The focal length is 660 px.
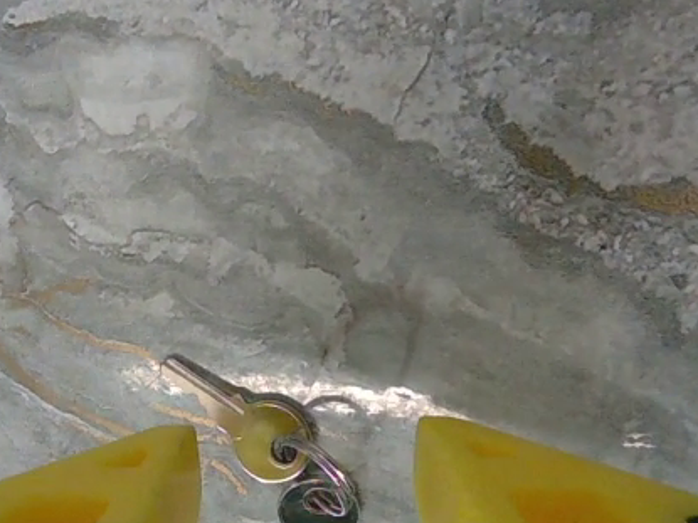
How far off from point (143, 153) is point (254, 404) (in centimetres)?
4.6

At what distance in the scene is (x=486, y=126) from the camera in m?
0.091

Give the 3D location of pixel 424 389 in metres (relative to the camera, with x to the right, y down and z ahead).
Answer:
(0.011, 0.020, 0.105)

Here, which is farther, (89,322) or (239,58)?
(89,322)

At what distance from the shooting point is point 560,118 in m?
0.089

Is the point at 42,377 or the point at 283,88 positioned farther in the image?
the point at 42,377

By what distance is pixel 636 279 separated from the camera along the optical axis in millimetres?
93

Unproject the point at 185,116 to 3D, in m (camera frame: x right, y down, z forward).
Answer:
(-0.026, -0.023, 0.101)

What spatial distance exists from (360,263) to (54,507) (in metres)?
0.052

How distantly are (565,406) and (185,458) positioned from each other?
0.055 meters

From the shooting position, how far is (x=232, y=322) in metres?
0.110

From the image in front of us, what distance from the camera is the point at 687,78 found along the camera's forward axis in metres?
0.084

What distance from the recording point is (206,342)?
0.369ft

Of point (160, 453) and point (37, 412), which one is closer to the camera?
point (160, 453)

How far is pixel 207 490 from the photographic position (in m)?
0.123

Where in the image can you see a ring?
(343, 478)

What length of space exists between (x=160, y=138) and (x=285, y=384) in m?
0.045

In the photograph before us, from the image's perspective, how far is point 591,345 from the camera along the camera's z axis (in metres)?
0.097
